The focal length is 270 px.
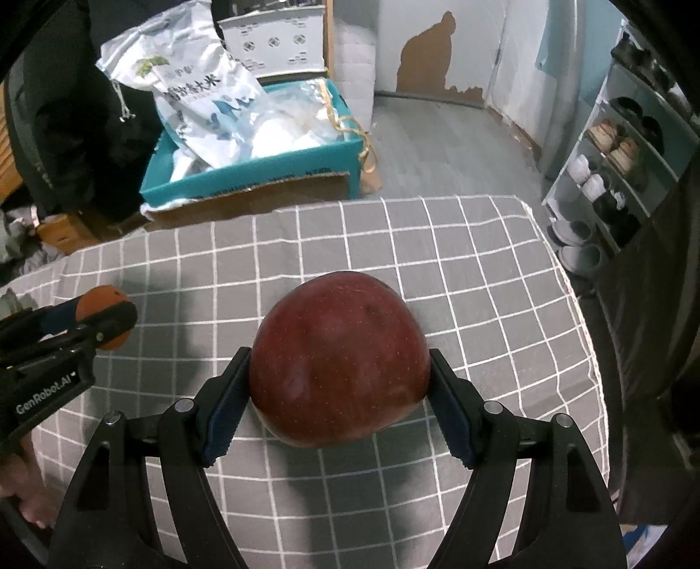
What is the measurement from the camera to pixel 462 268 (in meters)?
0.23

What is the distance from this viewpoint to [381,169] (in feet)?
2.87

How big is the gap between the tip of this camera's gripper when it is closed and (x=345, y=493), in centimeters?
11.5

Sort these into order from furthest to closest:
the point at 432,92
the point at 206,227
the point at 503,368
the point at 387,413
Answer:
the point at 432,92 > the point at 206,227 > the point at 503,368 > the point at 387,413

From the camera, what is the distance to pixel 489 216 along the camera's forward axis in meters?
0.24

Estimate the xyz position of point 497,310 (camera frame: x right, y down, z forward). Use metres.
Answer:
(0.139, 0.024, 0.207)

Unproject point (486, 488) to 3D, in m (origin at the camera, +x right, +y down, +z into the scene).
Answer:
(0.034, 0.047, 0.041)

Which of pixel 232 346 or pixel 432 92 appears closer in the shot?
pixel 232 346

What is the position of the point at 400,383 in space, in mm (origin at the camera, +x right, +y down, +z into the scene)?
(21, 33, 84)

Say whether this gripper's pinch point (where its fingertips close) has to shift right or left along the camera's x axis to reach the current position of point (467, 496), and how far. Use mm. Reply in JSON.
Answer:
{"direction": "right", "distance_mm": 28}

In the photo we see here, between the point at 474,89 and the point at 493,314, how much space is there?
1.64m

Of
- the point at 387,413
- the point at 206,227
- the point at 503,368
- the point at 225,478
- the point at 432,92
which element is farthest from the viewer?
the point at 432,92

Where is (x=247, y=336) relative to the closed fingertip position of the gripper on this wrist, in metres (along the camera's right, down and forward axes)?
(-0.075, 0.007, 0.080)

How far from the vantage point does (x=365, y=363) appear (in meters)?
0.08

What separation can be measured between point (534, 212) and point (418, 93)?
94.6 centimetres

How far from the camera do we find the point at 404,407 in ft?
0.28

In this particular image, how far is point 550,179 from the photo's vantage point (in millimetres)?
910

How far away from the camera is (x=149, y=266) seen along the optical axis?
226mm

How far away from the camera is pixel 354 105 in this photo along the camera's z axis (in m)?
0.86

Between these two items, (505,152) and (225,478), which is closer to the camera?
(225,478)

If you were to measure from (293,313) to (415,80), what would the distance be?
158.5 centimetres

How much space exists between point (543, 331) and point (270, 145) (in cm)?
42.0

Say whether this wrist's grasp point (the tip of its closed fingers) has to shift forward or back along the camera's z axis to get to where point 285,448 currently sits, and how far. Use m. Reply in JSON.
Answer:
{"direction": "forward", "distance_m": 0.039}

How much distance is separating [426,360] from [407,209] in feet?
0.59

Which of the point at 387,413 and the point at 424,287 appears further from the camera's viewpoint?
the point at 424,287

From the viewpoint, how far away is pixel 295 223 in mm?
236

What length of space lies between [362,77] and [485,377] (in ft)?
3.23
